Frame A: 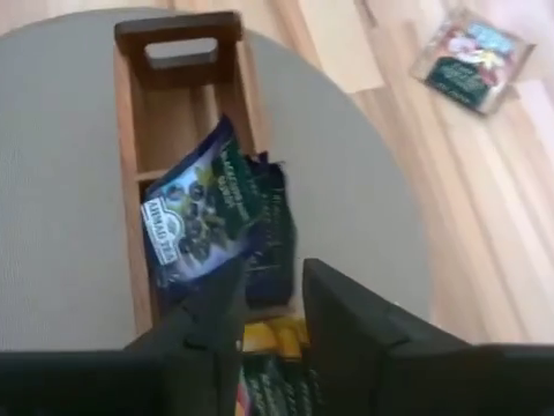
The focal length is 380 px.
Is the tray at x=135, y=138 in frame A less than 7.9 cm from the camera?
no
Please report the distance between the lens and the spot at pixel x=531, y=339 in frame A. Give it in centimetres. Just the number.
24.3
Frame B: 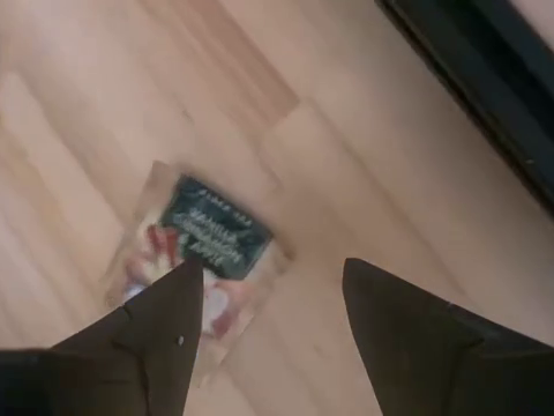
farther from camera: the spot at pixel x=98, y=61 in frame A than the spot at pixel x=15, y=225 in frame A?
yes
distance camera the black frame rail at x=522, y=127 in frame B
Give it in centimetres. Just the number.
11.3
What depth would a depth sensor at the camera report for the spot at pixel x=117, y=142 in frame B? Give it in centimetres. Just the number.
15.9
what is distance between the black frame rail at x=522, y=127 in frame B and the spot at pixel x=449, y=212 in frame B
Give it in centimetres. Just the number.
3.3
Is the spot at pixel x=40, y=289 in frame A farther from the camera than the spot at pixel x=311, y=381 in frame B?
yes
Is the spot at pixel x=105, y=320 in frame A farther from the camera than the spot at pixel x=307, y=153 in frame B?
yes
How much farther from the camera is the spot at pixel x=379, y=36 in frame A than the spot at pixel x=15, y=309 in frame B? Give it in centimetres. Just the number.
10.6
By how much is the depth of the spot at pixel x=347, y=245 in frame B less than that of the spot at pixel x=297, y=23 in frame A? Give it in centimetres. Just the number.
14.4
